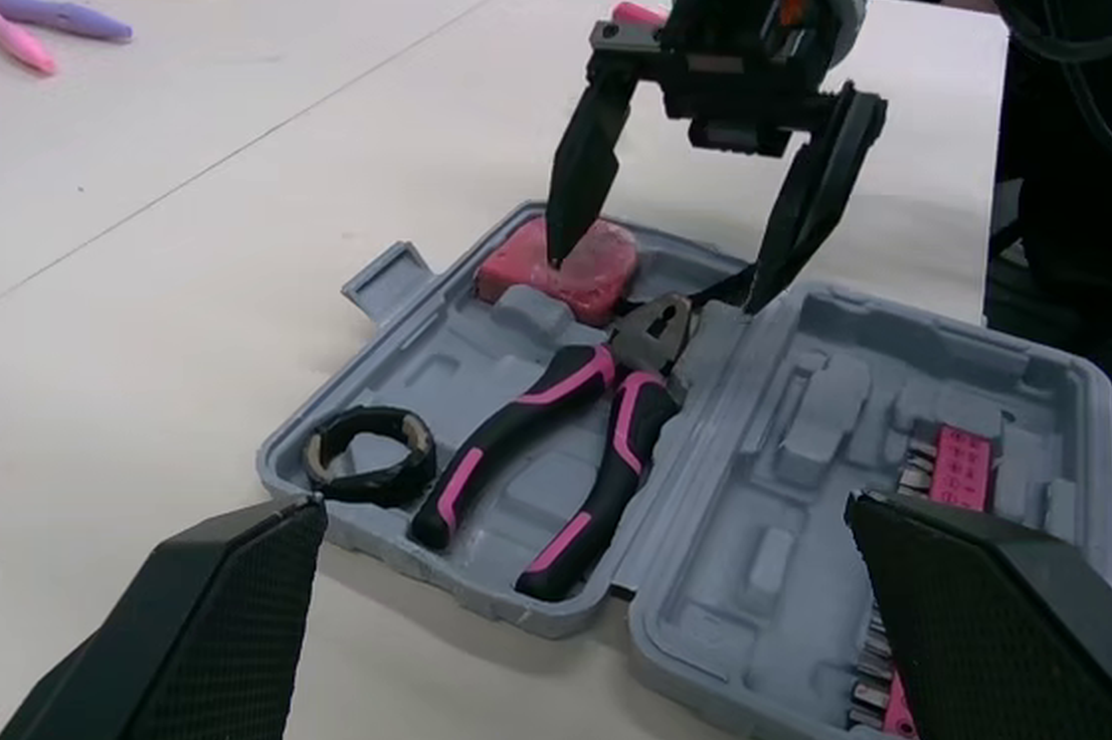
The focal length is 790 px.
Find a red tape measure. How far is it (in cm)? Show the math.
Location: (593, 273)
Edges: (495, 249), (629, 280)
Size in the image = sqrt((629 - 495)^2 + (280 - 249)^2) = 138 px
Real size ≈ 5.9 cm
Distance from the camera = focal length * real size / size in the image = 790 * 5.9 / 138 = 33.8 cm
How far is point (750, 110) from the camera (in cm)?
26.1
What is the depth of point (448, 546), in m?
0.239
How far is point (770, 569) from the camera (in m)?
0.235
